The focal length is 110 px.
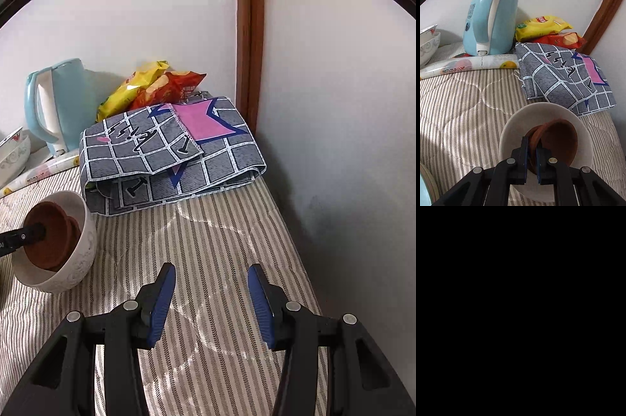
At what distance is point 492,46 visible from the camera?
228mm

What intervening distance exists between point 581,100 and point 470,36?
0.28 m

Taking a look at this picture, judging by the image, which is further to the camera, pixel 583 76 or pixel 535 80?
pixel 583 76

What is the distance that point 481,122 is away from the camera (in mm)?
167

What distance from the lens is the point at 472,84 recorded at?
0.680 ft

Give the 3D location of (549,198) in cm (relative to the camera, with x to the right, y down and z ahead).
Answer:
(2.5, 9.8, 7.6)

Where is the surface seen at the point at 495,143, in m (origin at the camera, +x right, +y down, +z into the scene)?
(-0.043, 0.061, 0.152)

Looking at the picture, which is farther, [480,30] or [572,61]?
[572,61]

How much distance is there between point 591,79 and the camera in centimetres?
24.4

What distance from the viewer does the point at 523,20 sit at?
0.30 m

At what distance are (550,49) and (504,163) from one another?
0.787 ft

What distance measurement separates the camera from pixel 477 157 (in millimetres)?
135

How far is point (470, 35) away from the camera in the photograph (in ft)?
0.65

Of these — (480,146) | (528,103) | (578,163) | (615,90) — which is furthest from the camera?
(615,90)

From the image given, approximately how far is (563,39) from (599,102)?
0.20 metres

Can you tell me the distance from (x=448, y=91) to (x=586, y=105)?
1.037ft

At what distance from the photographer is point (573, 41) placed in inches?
9.04

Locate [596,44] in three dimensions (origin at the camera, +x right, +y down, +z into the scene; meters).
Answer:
(0.345, -0.294, 0.377)

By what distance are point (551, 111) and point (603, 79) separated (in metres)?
0.25

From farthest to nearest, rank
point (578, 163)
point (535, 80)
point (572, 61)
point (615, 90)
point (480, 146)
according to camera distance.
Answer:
point (615, 90)
point (572, 61)
point (535, 80)
point (480, 146)
point (578, 163)

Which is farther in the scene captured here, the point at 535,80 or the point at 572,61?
the point at 572,61

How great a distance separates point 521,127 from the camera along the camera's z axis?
0.425 ft

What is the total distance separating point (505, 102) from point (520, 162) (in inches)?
5.48
